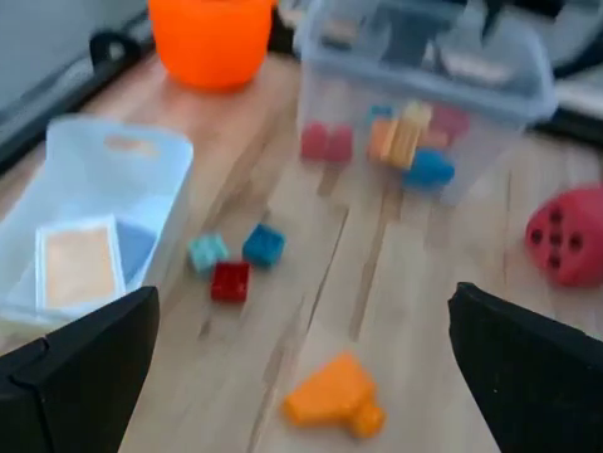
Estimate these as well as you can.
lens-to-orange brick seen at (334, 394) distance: 12 in.
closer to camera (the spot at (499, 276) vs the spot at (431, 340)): The spot at (431, 340).
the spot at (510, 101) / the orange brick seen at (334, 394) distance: 12 in.
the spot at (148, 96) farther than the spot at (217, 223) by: 5 in.
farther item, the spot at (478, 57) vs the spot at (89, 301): The spot at (478, 57).
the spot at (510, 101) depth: 15 in.
